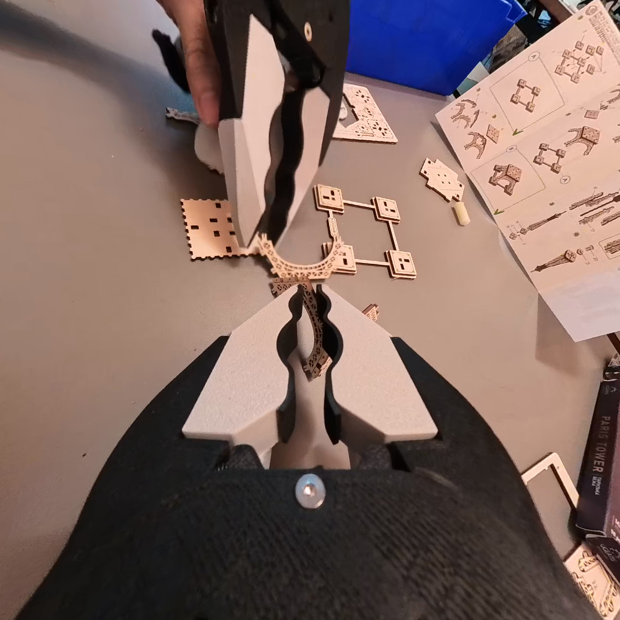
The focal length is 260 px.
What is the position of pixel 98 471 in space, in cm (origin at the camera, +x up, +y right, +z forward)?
(-7.0, -9.2, 11.3)

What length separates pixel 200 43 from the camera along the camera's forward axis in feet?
0.431

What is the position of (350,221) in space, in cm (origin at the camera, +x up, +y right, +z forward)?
(7.7, 3.5, 22.7)

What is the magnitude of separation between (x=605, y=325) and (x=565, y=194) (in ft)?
0.498

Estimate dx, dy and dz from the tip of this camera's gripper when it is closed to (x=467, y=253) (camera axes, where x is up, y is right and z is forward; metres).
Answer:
(0.043, 0.162, 0.115)

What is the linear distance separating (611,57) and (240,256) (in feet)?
1.413

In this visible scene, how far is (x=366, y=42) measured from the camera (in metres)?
0.297

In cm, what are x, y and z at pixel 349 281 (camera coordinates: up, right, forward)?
(2.2, 3.1, 20.2)

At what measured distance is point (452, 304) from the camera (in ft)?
0.758

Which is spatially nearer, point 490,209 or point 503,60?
point 490,209

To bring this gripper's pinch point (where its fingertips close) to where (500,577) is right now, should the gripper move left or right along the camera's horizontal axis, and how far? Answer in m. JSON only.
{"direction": "right", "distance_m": 0.029}

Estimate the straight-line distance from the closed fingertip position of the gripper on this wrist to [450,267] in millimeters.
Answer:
169

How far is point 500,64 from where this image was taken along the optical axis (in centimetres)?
152.5

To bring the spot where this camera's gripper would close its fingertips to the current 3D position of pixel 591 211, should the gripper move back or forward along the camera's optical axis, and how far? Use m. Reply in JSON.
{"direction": "forward", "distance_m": 0.107}

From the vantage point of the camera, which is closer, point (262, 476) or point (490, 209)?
point (262, 476)

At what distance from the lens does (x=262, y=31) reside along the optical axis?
120 mm

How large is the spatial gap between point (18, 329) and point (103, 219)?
0.072 metres

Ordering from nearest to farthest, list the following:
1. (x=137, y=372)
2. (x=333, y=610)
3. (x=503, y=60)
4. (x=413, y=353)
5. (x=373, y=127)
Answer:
(x=333, y=610), (x=413, y=353), (x=137, y=372), (x=373, y=127), (x=503, y=60)

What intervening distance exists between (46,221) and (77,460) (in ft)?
0.413

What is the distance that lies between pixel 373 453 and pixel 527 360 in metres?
0.256

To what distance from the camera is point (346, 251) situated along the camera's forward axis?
20.5 centimetres

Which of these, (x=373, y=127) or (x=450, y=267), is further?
(x=373, y=127)

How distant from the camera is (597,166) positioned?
26.2 centimetres

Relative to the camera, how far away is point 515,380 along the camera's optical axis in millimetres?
221

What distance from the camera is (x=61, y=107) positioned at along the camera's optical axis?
17.2 cm

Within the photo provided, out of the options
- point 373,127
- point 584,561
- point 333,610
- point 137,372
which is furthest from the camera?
point 373,127

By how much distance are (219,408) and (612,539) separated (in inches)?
10.57
